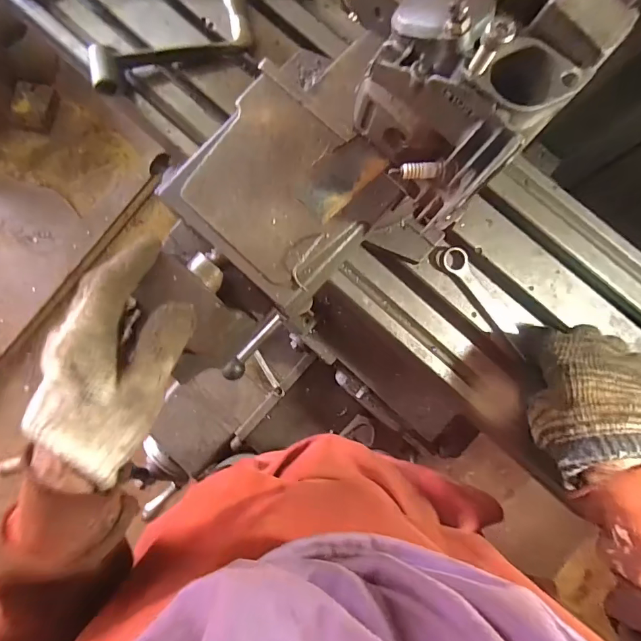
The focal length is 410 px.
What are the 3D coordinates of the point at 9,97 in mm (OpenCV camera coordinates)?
(-936, -669, 1135)

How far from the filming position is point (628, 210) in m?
0.705

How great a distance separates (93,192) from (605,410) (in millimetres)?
1396

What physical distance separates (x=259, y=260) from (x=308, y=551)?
0.658ft

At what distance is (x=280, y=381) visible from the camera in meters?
0.607

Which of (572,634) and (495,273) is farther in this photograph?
(495,273)

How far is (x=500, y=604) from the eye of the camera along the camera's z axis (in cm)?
21.5

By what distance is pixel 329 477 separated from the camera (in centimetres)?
43.1

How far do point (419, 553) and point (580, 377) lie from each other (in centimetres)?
20.9

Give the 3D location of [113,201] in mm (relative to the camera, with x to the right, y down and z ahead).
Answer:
(-680, -391, 1281)

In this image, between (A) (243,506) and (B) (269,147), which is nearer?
(B) (269,147)

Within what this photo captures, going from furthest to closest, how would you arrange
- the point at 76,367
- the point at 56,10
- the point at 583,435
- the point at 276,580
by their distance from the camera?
the point at 56,10
the point at 583,435
the point at 76,367
the point at 276,580

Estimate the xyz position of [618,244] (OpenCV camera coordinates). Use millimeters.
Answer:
(317, -83, 480)

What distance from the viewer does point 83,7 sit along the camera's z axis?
1.468ft

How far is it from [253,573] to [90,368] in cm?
15.1

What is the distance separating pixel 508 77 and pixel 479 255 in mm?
240

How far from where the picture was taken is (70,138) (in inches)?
49.44

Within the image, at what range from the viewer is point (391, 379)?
545 millimetres

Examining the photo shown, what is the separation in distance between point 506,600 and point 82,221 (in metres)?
1.419

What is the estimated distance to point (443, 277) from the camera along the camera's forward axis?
0.465 metres

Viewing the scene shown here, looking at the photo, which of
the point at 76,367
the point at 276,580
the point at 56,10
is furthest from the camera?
the point at 56,10

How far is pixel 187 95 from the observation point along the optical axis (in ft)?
1.505

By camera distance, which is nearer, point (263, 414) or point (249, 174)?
point (249, 174)
